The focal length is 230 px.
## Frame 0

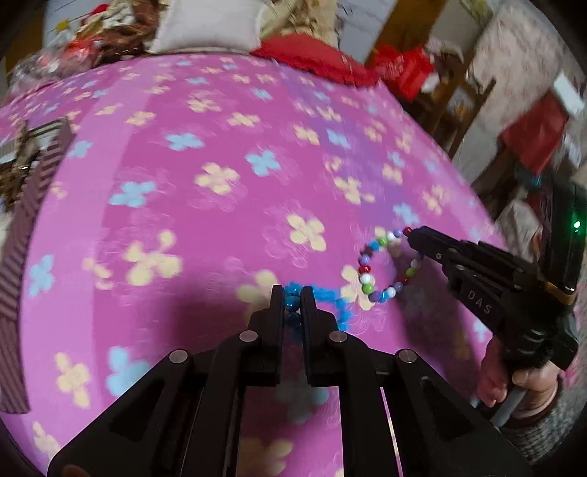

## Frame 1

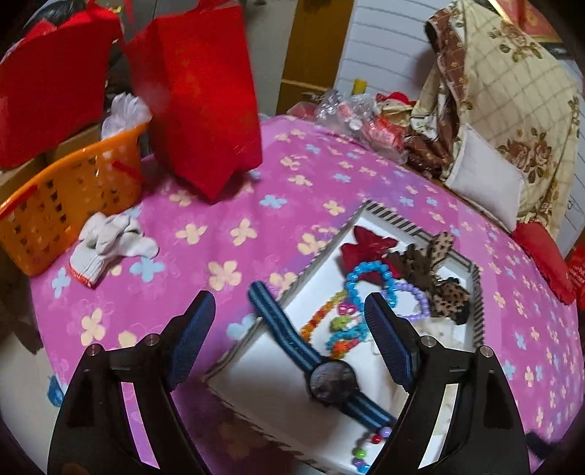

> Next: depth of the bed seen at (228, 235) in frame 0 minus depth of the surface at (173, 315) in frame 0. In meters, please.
About 0.046 m.
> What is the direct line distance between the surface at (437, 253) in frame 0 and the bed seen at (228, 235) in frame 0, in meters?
About 0.169 m.
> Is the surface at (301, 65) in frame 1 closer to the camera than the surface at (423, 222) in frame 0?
No.
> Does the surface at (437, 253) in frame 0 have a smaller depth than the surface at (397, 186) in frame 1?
Yes.
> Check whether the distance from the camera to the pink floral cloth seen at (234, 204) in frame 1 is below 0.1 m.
No.
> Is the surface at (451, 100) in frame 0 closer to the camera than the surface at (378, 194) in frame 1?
No.
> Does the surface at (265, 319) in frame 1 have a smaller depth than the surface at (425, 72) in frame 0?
Yes.
